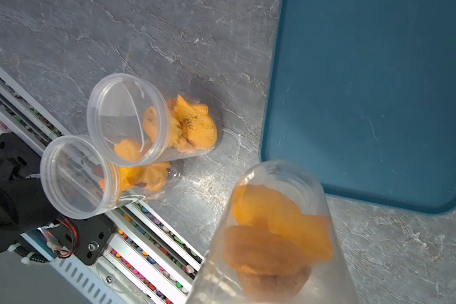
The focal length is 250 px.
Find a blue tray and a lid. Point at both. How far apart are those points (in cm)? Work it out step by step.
Blue tray: at (395, 36), depth ~ 25.5 cm
Lid: at (125, 99), depth ~ 18.5 cm
Difference across the image ~ 24.8 cm
Depth difference = 25.5 - 18.5 = 7.0 cm
Distance = sqrt(difference across the image**2 + depth difference**2) = sqrt(24.8**2 + 7.0**2) = 25.8 cm
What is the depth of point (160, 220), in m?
0.334
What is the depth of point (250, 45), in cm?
28.1
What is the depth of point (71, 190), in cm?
20.6
